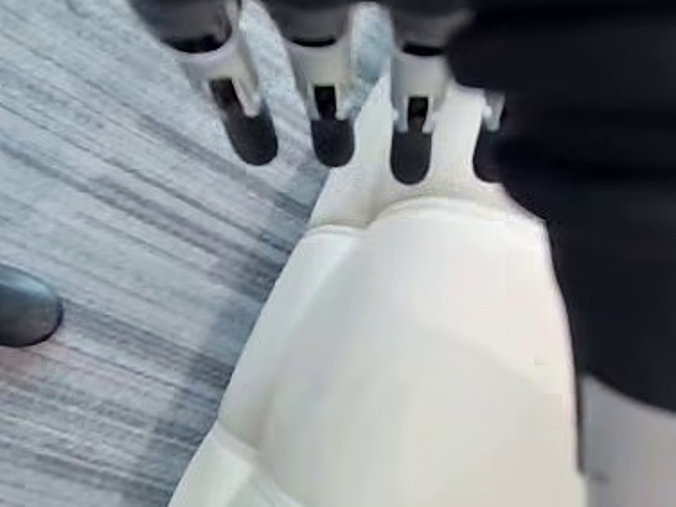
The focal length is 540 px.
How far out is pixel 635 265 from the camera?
0.159ft

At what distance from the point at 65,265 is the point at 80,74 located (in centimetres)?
18.1

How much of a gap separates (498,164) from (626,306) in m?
0.021

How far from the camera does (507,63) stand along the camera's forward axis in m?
0.051

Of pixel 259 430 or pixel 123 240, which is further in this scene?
pixel 123 240

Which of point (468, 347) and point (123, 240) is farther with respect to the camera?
point (123, 240)

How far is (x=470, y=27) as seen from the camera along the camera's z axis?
0.055 meters

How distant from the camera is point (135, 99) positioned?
0.568 m

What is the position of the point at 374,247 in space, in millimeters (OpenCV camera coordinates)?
(26, -4, 362)

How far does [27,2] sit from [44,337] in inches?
12.08

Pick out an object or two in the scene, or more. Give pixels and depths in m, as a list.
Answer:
- grey striped floor (11, 126): 0.528 m
- cream sofa (410, 358): 0.278 m

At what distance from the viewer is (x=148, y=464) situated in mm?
537

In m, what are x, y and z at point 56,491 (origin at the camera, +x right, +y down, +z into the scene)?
(-0.245, 0.210, 0.508)

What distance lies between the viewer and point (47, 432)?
51.1cm

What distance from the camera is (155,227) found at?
0.563m

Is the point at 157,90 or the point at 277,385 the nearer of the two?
the point at 277,385

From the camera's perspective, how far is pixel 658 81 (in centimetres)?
4.2

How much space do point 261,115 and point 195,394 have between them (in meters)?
0.461
